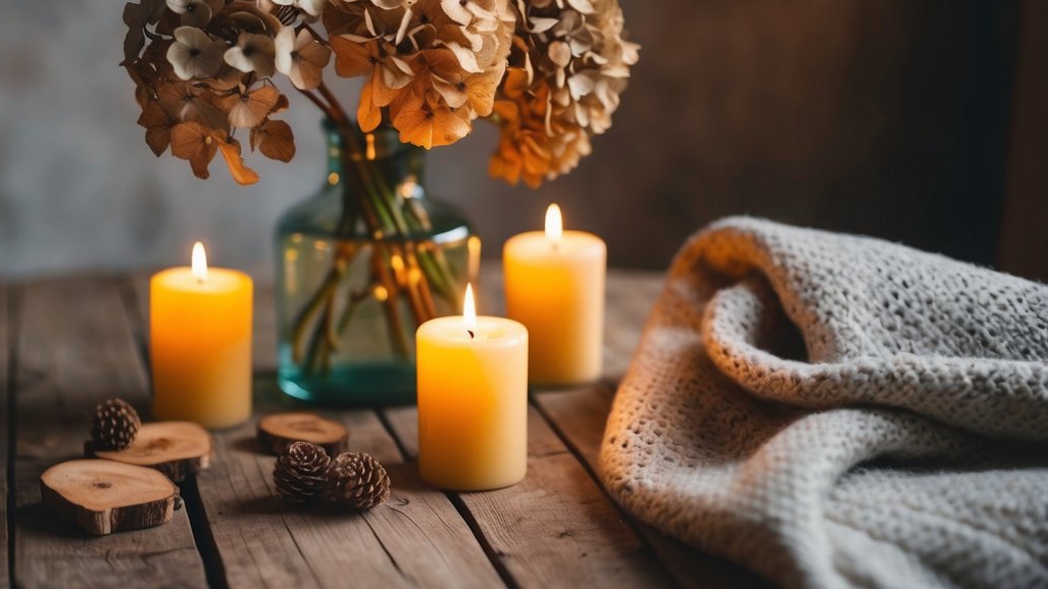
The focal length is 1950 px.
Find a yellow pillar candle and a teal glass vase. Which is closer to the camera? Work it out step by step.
Yellow pillar candle: at (471, 401), depth ≈ 117.4 cm
Teal glass vase: at (366, 273), depth ≈ 131.1 cm
Comparison: 117.4 < 131.1
Closer: yellow pillar candle
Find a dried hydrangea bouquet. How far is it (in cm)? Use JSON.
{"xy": [415, 77], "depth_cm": 115.7}
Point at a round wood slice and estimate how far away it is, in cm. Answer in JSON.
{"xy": [107, 495], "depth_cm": 113.5}
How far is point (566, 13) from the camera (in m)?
1.24
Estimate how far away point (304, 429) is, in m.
1.25
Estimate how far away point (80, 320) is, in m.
1.51
